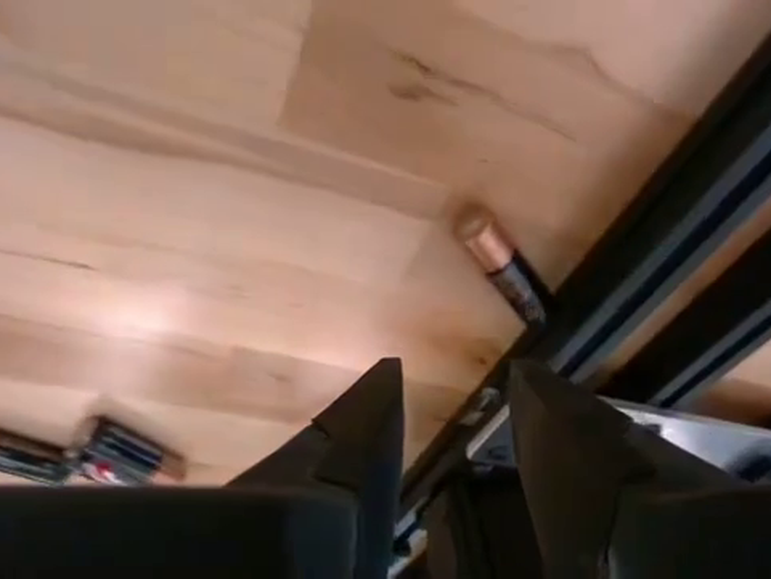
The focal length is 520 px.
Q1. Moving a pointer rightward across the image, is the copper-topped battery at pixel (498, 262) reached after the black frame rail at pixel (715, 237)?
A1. no

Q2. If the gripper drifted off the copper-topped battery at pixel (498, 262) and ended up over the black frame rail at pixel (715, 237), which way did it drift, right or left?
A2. right

